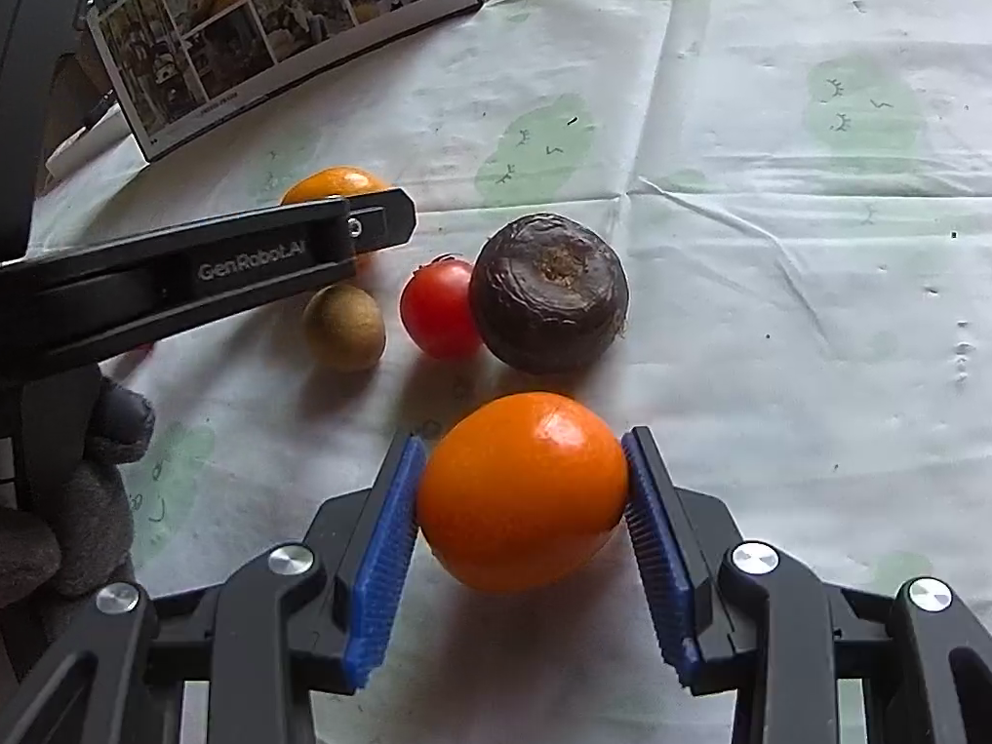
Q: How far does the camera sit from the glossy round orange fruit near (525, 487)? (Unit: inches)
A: About 3.8 in.
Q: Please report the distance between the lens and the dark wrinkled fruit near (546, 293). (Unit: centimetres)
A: That's 14.2 cm.
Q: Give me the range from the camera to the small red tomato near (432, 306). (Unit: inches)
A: Close to 6.3 in.
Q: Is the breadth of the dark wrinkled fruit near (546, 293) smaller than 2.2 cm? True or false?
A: False.
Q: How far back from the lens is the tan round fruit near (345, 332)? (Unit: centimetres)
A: Estimated at 17.0 cm.
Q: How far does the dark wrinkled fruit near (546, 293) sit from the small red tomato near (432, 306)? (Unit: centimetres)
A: 3.5 cm
